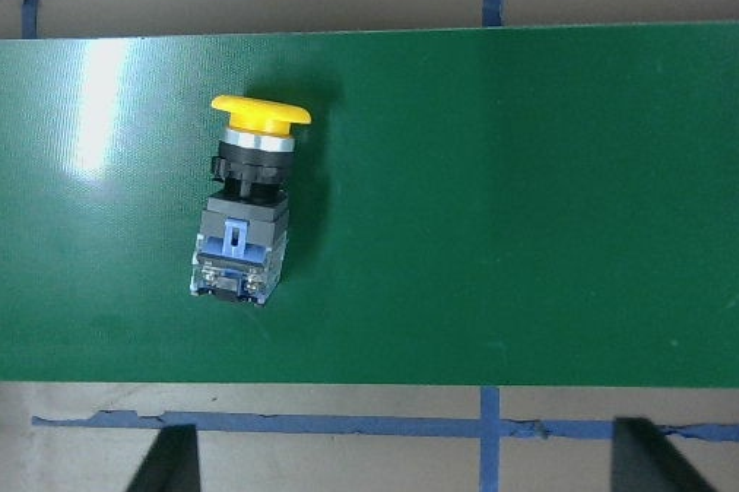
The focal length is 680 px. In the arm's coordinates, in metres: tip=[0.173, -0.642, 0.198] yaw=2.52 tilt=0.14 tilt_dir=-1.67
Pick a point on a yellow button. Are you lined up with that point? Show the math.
Yellow button: pixel (257, 117)
Spot straight below the gripper: (401, 330)
Error right in the picture ≈ -0.053 m
Error up in the picture ≈ 0.088 m
Picture right, in the arm's axes = (cos(yaw), sin(yaw)) = (cos(2.52), sin(2.52)) = (-0.813, 0.582)
Picture up, in the arm's axes = (-sin(yaw), cos(yaw)) = (-0.582, -0.813)
Move = error right · picture right + error up · picture up = -0.053 · (-0.813, 0.582) + 0.088 · (-0.582, -0.813) = (-0.008, -0.102) m
Target = tip + move = (0.173, -0.642) + (-0.008, -0.102) = (0.165, -0.744) m
Distance to move = √((-0.008)² + (-0.102)²) = 0.102 m
Lined up (within 0.02 m)? 0.102 ≥ 0.02, so no
